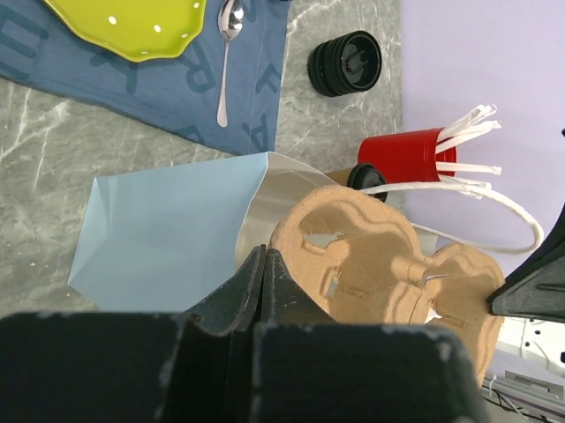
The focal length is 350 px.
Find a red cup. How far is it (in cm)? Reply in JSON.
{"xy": [404, 158], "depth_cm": 62.8}
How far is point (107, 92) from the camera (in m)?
0.36
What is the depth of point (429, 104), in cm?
81.3
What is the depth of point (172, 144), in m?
0.41
